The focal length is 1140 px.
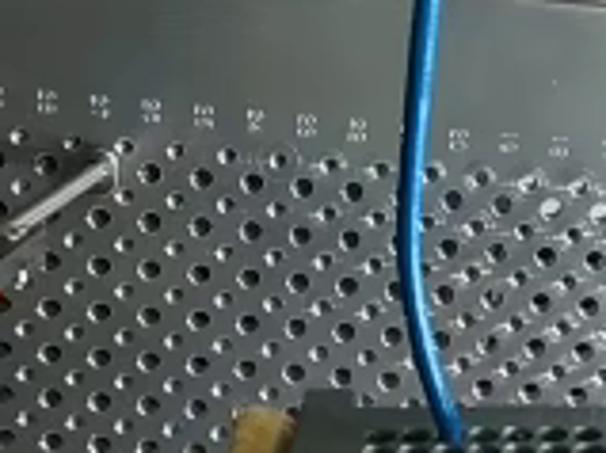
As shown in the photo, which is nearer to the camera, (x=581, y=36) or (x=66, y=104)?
(x=581, y=36)

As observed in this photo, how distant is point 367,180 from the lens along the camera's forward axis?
0.46 meters

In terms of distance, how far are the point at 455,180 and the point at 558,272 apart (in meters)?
0.06

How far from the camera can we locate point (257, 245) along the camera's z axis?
18.47 inches

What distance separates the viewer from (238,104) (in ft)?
1.50

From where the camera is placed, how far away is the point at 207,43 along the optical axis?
17.78 inches

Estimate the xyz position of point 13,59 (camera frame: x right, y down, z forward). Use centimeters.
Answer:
(-10.8, -6.3, 46.3)

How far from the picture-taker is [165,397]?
1.612 ft

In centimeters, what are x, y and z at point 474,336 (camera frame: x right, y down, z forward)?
(7.0, 4.6, 46.8)

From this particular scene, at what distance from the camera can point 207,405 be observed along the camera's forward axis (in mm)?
490

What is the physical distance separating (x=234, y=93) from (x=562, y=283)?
0.15 m

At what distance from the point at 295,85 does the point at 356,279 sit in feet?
0.27

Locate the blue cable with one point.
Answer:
(421,138)

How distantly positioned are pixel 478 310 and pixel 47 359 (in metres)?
0.18

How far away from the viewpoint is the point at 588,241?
451mm

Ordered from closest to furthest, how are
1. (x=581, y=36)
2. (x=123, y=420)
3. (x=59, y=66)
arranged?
(x=581, y=36) → (x=59, y=66) → (x=123, y=420)

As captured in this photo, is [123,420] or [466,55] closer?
[466,55]

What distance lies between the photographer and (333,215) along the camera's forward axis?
1.530ft
